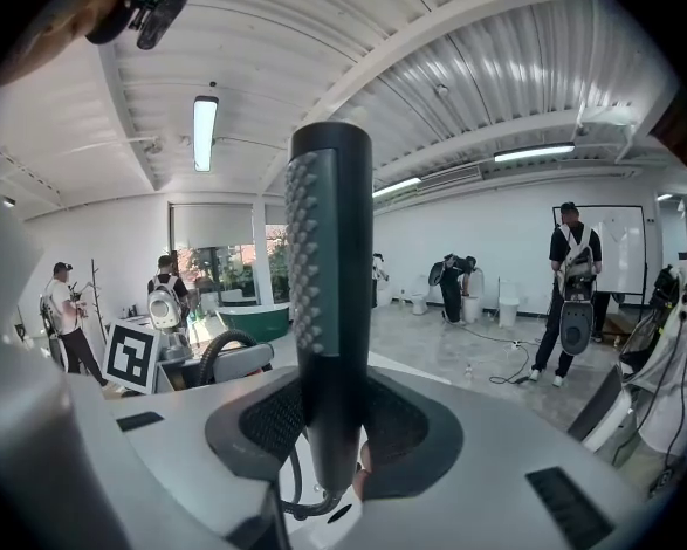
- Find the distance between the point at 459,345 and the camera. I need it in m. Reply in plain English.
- Depth: 2.13 m.
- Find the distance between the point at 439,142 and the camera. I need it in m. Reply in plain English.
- Depth: 2.06 m.
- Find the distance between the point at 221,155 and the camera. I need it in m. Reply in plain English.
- Depth: 1.86 m.
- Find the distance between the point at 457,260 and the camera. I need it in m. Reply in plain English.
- Depth: 2.72 m.
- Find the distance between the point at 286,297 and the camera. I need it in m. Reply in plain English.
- Depth: 3.82 m.
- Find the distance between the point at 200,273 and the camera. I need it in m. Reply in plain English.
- Depth: 2.67 m.
